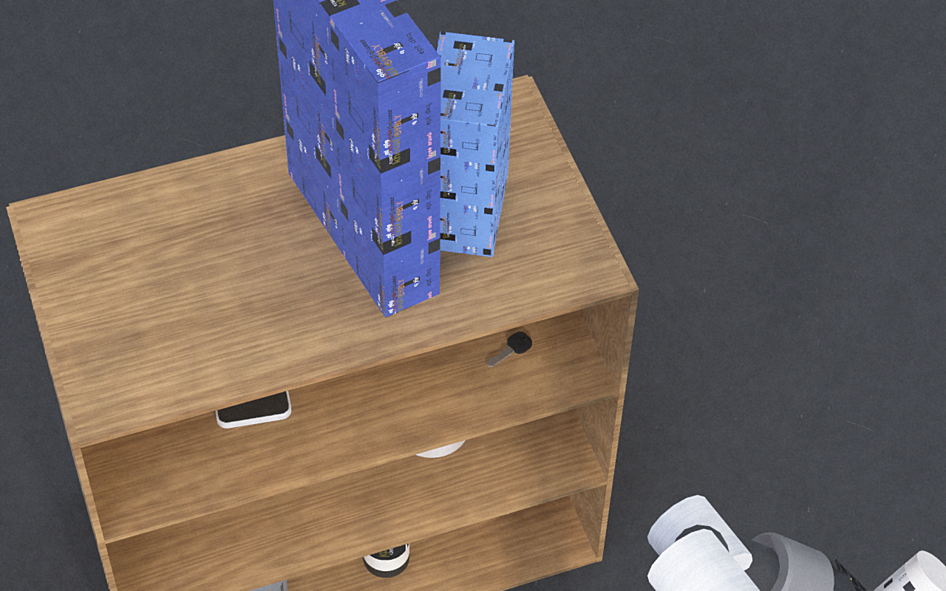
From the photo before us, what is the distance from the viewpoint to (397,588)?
2103mm

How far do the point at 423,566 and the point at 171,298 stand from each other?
0.521 m

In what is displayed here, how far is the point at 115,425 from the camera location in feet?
5.436

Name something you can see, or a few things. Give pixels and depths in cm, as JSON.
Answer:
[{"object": "key", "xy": [514, 346], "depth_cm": 190.1}]

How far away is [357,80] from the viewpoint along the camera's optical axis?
1.533 meters

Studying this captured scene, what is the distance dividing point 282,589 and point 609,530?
1.177ft

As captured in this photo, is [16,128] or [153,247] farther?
[16,128]

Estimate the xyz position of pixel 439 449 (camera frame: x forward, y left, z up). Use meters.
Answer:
(2.004, 0.034, -0.155)

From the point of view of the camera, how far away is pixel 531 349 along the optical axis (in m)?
1.904

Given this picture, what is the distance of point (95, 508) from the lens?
172.6 centimetres

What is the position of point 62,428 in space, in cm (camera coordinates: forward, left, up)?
(222.3, 45.7, -14.8)

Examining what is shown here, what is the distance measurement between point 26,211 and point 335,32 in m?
0.413

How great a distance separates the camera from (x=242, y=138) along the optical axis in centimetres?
248.6

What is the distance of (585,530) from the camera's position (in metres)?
2.142

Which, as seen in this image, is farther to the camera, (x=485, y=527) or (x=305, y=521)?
(x=485, y=527)

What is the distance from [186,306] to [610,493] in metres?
0.521

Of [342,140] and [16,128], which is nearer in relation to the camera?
[342,140]

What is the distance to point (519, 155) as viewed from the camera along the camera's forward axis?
72.53 inches
